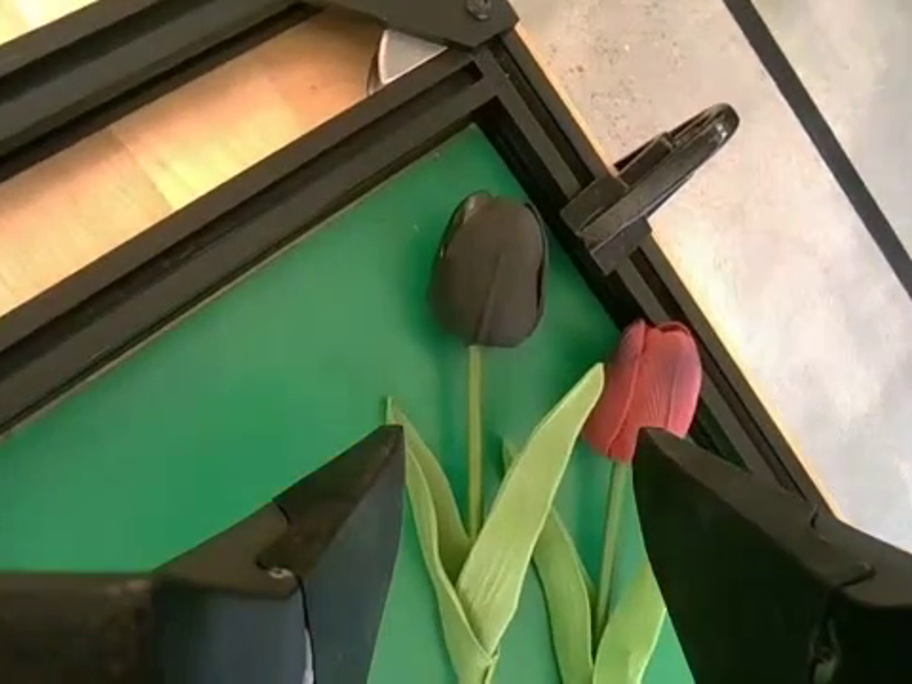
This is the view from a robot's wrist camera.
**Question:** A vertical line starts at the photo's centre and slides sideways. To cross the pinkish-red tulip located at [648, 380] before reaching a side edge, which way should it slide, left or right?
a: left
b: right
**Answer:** b: right

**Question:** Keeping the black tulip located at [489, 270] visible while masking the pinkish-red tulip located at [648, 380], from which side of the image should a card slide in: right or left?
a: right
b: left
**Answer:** a: right

